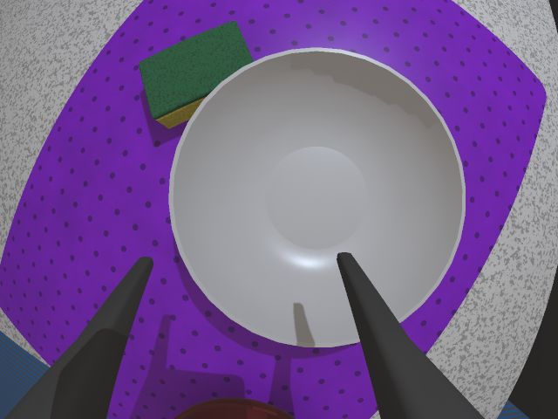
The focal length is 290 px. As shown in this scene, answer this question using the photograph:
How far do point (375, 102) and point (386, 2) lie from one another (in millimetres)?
137

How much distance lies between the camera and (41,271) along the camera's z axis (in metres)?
0.227

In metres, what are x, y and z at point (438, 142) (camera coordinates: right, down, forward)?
(0.109, -0.046, 0.172)

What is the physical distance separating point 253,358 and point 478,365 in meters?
0.231

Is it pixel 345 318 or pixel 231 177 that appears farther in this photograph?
pixel 231 177

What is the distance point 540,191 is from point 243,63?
0.318 meters

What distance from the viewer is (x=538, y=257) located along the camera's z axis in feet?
0.711

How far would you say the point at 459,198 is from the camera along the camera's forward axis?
165mm

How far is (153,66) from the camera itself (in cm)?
19.1

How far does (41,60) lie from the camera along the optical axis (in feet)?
0.752

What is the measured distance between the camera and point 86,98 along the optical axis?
0.227 m

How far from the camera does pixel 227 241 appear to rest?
200 millimetres

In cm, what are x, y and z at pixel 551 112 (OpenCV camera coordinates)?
(32.0, -11.4, 21.6)

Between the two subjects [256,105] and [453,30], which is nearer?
[256,105]

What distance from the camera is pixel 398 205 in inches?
8.14

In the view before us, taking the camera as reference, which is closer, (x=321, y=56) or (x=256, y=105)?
(x=321, y=56)

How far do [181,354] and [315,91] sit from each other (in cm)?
24.3
